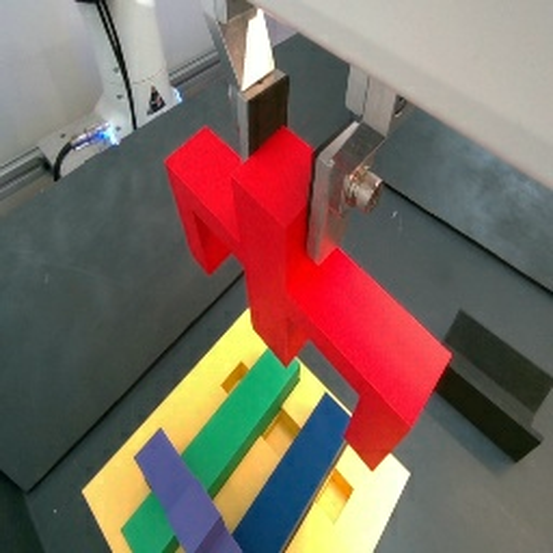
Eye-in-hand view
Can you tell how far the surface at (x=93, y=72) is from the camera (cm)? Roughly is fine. 76 centimeters
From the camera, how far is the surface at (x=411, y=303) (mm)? 508 millimeters
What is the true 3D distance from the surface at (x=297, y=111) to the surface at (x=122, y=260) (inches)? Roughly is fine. 14 inches
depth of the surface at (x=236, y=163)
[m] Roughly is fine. 0.19 meters
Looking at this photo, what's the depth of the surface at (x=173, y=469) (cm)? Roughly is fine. 30 centimeters
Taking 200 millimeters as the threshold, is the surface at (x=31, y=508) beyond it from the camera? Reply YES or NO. YES
